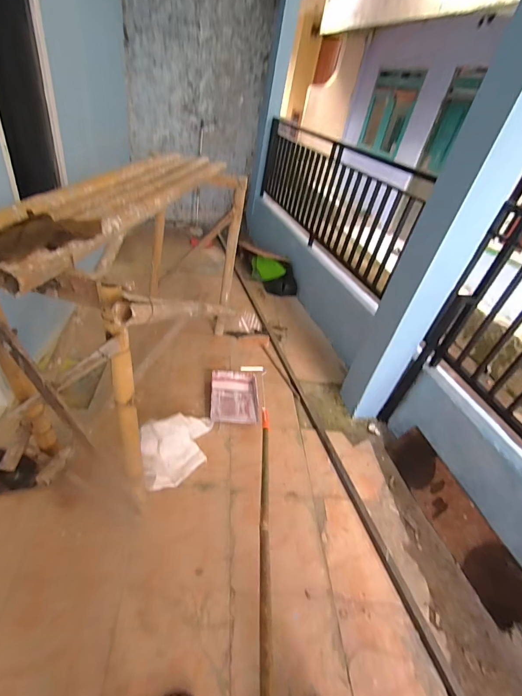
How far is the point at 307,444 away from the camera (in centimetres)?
193.0

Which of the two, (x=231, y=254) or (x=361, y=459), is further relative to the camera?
(x=231, y=254)

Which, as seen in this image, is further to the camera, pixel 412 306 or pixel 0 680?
pixel 412 306

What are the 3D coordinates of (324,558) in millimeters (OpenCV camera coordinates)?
(244, 872, 1482)

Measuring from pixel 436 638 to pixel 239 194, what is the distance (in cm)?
221.8

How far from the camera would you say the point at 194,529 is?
1.452m

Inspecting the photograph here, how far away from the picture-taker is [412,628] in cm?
137.3

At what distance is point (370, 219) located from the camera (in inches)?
92.98

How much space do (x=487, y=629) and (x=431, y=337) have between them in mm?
1199

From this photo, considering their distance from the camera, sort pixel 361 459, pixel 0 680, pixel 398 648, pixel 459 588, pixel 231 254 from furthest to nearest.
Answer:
pixel 231 254 → pixel 361 459 → pixel 459 588 → pixel 398 648 → pixel 0 680

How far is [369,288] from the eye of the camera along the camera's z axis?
2407mm

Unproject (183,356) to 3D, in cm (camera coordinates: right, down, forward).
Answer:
(-55.3, 4.7, 228.6)

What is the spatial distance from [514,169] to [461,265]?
415mm

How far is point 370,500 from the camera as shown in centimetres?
173.5

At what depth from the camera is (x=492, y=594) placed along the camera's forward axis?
1.517 meters

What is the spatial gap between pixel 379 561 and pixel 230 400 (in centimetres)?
103.4

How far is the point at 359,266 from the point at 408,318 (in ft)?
2.834

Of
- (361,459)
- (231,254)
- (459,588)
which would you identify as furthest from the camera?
(231,254)

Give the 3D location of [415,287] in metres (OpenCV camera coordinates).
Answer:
(0.693, -0.289, 1.672)

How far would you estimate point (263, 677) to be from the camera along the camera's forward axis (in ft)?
2.027

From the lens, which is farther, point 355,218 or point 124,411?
point 355,218

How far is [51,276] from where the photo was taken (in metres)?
0.774

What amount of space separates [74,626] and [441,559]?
150.4 cm
